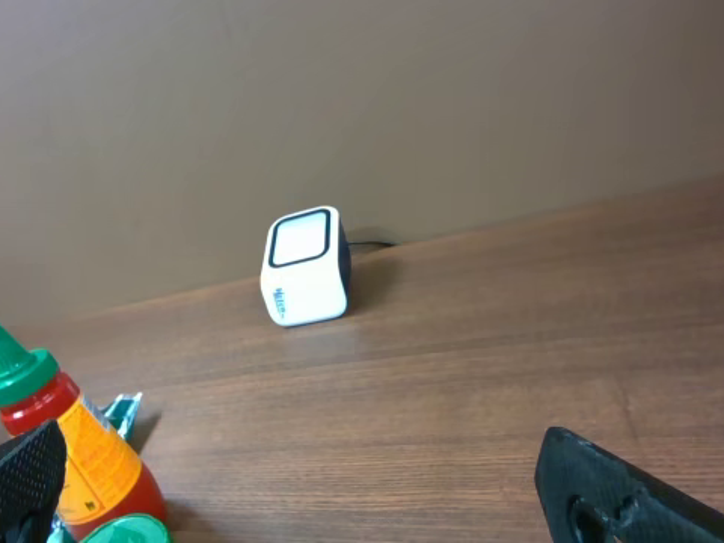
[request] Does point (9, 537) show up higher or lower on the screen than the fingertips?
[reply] lower
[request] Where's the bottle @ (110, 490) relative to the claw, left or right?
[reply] left
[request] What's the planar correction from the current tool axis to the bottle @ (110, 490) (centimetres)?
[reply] 12.2 cm left, 18.5 cm down
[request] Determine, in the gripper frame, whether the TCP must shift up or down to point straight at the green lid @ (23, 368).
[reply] down
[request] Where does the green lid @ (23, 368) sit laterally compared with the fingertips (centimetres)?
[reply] 16.4 cm left
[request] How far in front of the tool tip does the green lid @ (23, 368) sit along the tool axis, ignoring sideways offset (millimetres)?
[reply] approx. 162 mm
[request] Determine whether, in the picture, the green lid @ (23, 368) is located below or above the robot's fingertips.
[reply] above
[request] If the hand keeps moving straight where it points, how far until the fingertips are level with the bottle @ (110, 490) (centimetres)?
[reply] approx. 15.0 cm
